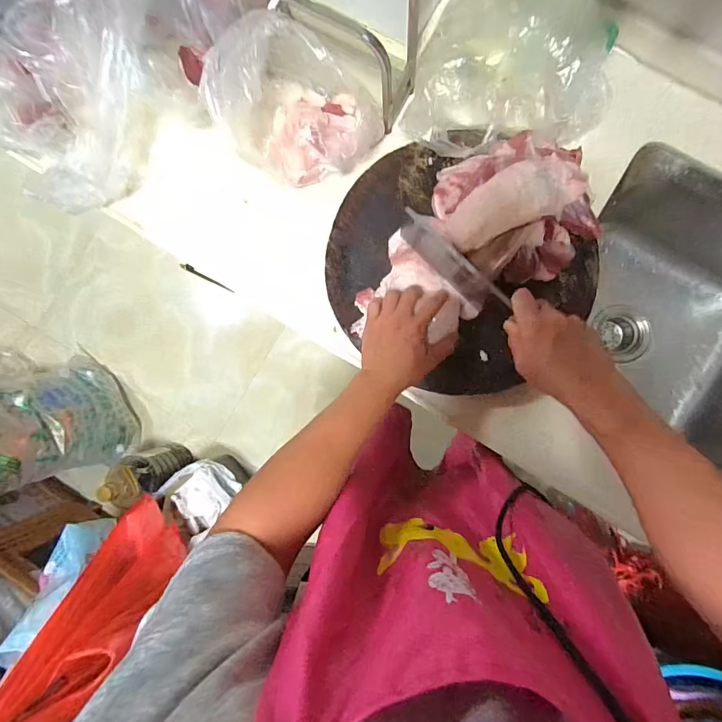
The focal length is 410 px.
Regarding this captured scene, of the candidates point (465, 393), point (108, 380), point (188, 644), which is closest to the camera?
point (188, 644)

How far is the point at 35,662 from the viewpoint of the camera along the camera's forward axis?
84.5 cm

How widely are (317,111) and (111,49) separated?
0.844ft

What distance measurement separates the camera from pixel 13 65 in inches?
25.08

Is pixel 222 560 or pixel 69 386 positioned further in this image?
pixel 69 386

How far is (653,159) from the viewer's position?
59.7cm

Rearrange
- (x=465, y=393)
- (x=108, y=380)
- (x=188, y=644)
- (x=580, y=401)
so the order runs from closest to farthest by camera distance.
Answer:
(x=188, y=644) → (x=580, y=401) → (x=465, y=393) → (x=108, y=380)

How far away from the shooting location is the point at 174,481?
1.28 metres

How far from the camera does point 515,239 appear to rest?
0.49 metres

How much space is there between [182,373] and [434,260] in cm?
128.7

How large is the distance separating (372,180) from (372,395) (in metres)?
0.31

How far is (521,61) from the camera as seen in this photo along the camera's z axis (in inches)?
22.02

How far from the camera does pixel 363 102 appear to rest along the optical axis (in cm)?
53.1

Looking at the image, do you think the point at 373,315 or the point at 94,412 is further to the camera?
the point at 94,412

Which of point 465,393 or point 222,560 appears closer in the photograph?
point 222,560

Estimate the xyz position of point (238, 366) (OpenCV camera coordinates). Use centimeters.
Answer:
(-44.6, 1.7, 151.0)

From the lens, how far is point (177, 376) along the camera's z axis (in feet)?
5.12

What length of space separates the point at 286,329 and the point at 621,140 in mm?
1114

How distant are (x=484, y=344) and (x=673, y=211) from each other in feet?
1.57

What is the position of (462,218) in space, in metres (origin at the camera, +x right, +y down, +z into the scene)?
(0.120, -0.169, 0.483)

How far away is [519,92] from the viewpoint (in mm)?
577

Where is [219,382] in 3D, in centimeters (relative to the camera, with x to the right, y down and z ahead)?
(-52.0, 7.9, 152.8)

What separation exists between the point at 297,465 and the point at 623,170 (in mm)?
606
